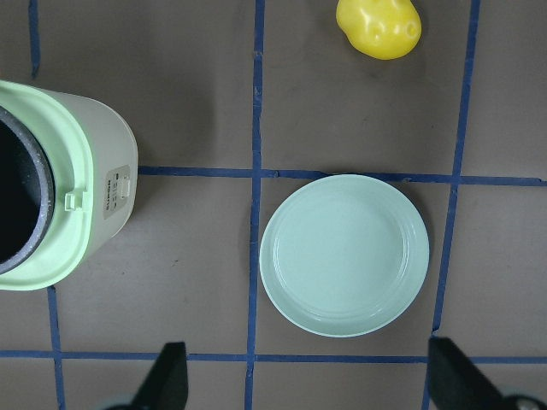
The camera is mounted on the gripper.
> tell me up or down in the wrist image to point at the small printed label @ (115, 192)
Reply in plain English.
Needs to go up.
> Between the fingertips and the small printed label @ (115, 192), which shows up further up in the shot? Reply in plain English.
In the shot, the small printed label @ (115, 192) appears further up.
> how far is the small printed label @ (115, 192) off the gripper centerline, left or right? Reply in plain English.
About 15.8 cm to the left.
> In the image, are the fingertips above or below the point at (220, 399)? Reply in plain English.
In the image, the fingertips are above the point at (220, 399).
